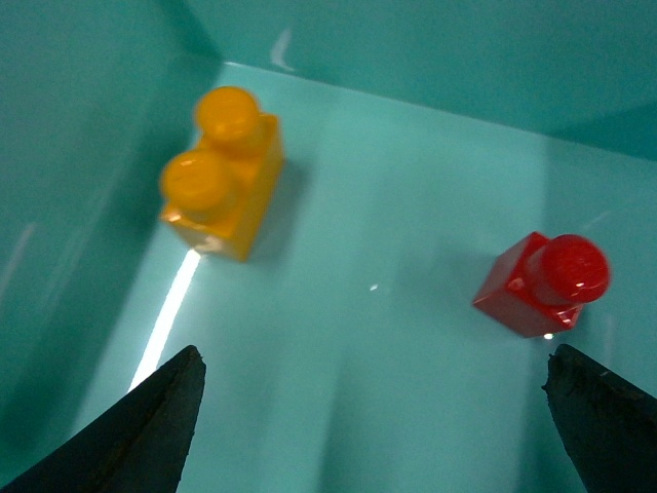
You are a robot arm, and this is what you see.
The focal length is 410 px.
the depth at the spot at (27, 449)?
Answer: 17.5 centimeters
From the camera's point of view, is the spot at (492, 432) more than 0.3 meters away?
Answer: Nope
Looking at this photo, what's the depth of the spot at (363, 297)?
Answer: 19.6 centimeters
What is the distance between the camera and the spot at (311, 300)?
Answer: 19.5 centimeters
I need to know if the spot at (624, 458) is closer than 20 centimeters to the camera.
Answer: Yep
